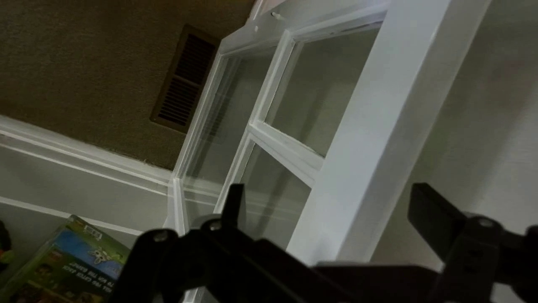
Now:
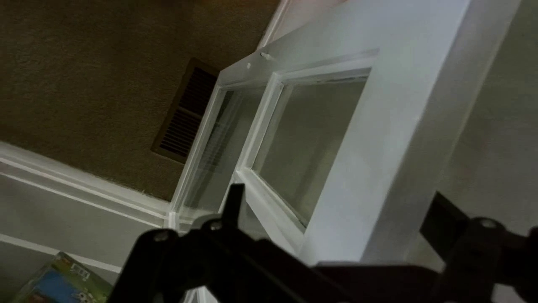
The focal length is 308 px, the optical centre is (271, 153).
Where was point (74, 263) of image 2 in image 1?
[86, 225]
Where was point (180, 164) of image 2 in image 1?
[180, 133]
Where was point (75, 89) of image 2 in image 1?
[70, 60]
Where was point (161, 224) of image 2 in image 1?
[165, 191]
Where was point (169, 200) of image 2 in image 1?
[171, 169]
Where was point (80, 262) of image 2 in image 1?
[92, 224]
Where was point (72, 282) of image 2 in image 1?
[86, 240]
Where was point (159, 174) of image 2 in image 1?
[159, 143]
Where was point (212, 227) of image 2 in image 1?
on the gripper
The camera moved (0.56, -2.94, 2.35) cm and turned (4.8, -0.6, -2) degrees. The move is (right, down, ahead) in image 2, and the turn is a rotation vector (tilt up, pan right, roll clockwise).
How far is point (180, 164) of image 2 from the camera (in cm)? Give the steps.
In image 1: (180, 133)
Lens distortion: small
With the camera's turn undone = (180, 133) rotated by (-4.8, 0.6, 2) degrees = (184, 156)
Disparity in y = 156 − 164 = -8 px, too small to triangulate
Depth by eye ≈ 109.0 cm
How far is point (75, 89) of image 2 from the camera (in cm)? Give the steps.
In image 1: (70, 60)
Lens distortion: small
With the camera's turn undone = (70, 60) rotated by (-4.8, 0.6, 2) degrees = (82, 81)
Disparity in y = 81 − 89 = -8 px, too small to triangulate
Depth by eye ≈ 94.5 cm
